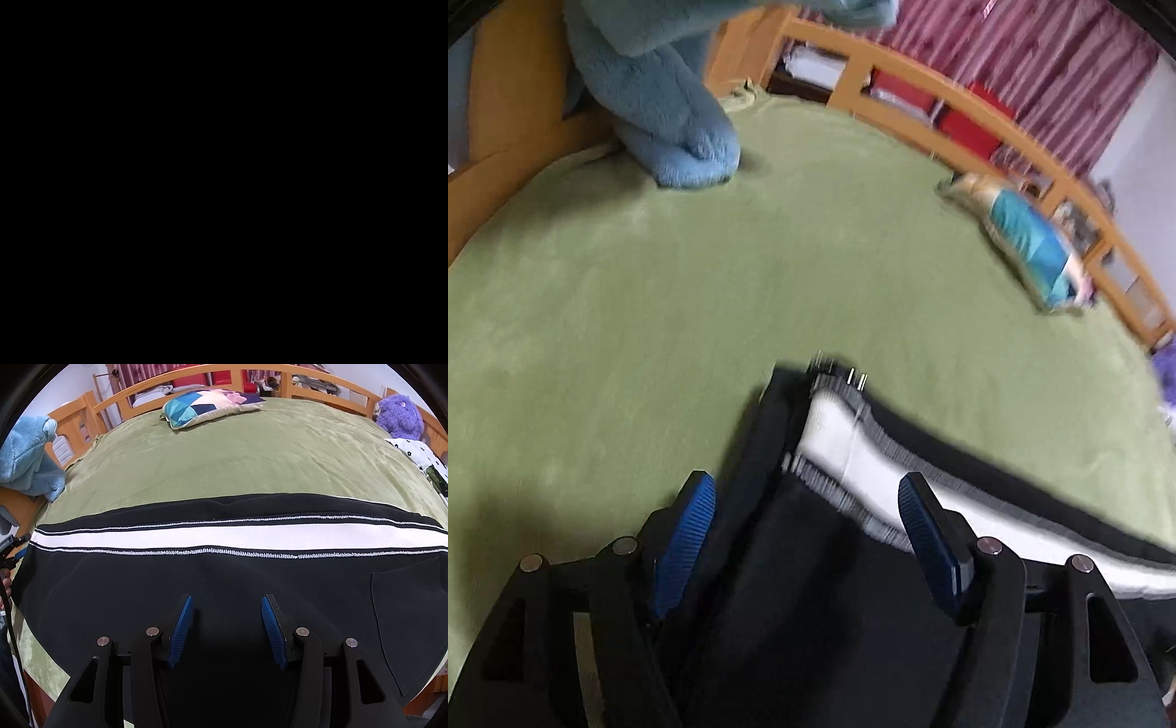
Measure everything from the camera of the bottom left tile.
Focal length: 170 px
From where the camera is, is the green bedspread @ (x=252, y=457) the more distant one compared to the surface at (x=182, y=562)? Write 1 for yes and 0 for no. 1
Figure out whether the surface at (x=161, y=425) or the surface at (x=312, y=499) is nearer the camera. The surface at (x=312, y=499) is closest.
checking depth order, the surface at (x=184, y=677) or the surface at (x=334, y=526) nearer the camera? That's the surface at (x=184, y=677).
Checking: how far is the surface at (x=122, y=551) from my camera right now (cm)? Depth: 18.5 cm.
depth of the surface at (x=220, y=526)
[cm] 18.4 cm, roughly.
